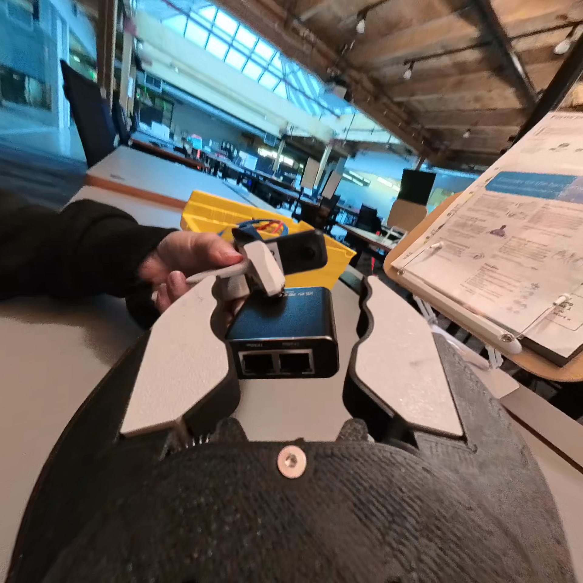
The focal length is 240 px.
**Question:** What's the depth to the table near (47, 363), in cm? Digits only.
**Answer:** 18

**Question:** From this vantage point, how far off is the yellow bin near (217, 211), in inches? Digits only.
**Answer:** 20

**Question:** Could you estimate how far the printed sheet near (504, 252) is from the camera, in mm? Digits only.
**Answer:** 391

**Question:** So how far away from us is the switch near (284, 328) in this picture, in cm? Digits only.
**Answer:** 11

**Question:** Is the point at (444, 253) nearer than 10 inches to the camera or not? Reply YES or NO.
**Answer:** NO

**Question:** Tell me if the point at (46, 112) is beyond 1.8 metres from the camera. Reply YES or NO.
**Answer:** YES

